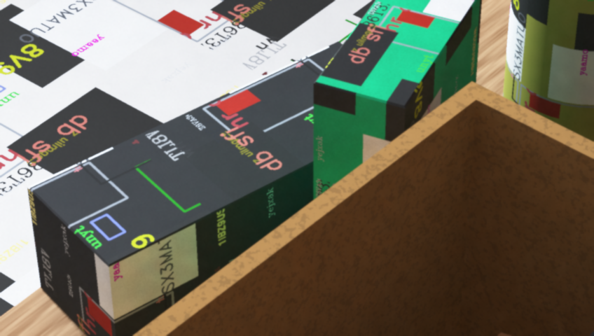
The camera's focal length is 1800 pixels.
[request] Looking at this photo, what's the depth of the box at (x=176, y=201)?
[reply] 85.0cm
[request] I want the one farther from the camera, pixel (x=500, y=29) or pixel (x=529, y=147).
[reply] Pixel (x=500, y=29)
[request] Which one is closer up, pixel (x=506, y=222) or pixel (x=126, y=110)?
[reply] Pixel (x=506, y=222)
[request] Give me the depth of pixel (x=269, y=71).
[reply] 234.1cm
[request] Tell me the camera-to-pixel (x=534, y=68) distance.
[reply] 88.0cm
